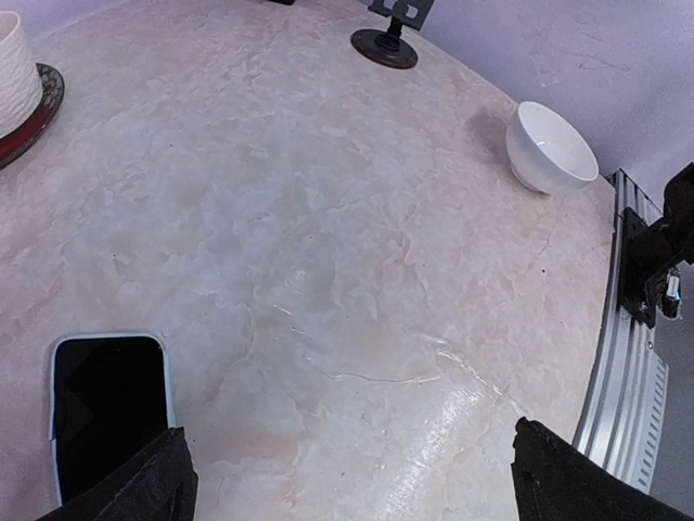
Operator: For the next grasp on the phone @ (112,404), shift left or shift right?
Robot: Relative to the gripper, the phone @ (112,404) is on the left.
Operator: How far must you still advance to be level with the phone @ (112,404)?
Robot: Ignoring sideways offset, the phone @ (112,404) is ahead of the fingertips along the tool axis by 0.058 metres.
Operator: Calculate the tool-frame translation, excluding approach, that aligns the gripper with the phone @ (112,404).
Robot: The in-plane displacement from the gripper axis to the phone @ (112,404) amounts to 0.129 metres left and 0.058 metres down.
